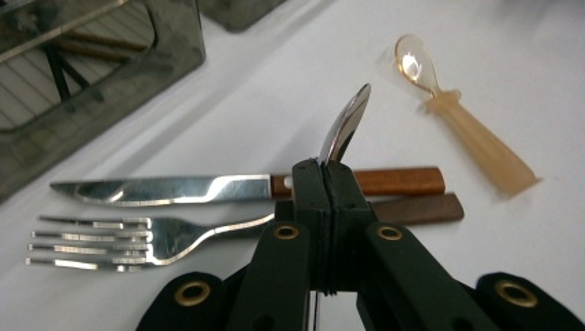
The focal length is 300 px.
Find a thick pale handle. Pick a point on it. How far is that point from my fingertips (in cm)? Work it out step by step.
Where the fingertips would meet: at (317, 185), depth ≈ 11.4 cm
Thick pale handle: at (507, 170), depth ≈ 17.2 cm
Forward = object depth − fingertip depth = 17.2 − 11.4 = 5.8 cm
Right of the fingertips ≈ 11.5 cm
Down from the fingertips ≈ -0.5 cm
Total distance = √(forward² + right² + down²) = √(5.8² + 11.5² + (-0.5)²) = 12.9 cm
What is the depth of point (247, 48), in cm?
21.5
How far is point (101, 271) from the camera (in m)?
0.136
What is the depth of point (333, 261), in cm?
8.2
